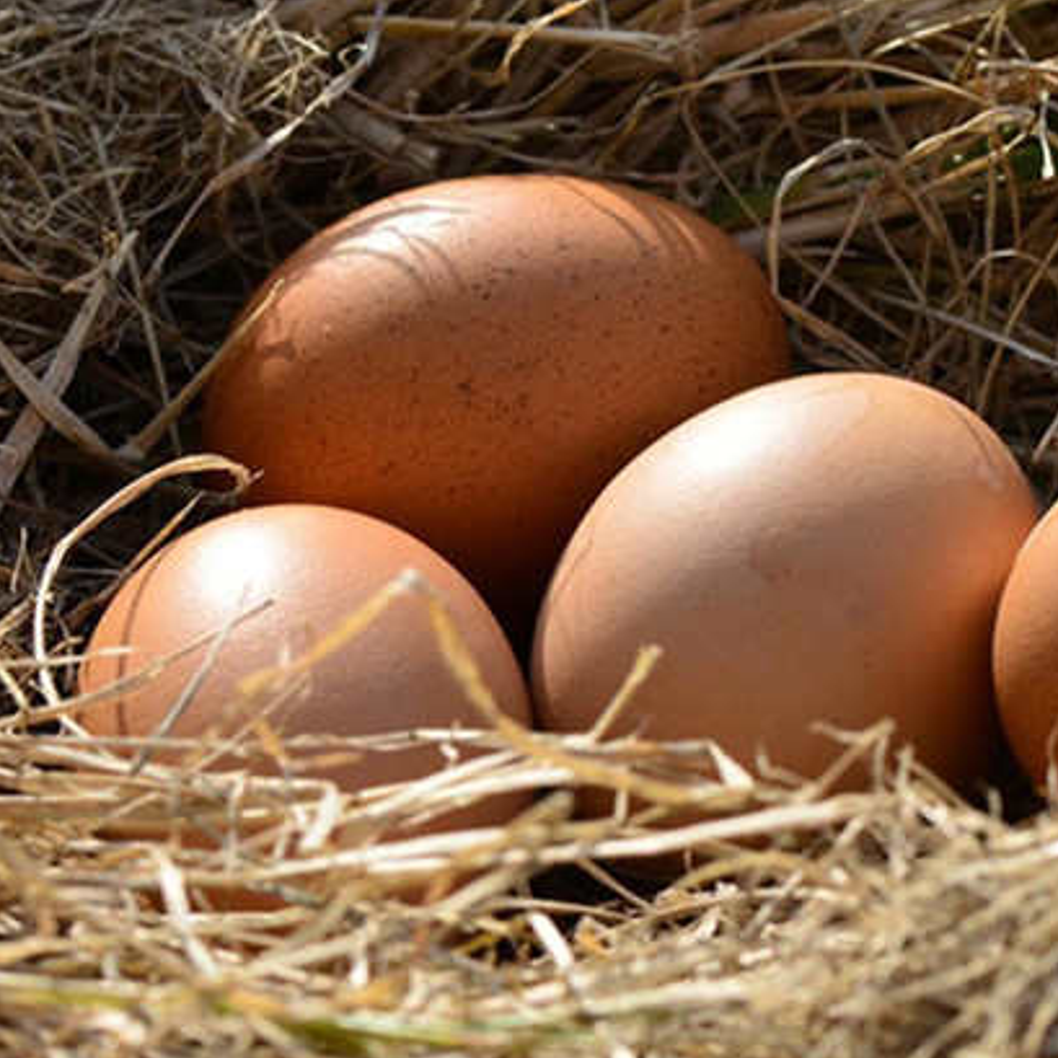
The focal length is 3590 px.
| distance from camera to the large brown egg at (490, 363) | 14 inches. |
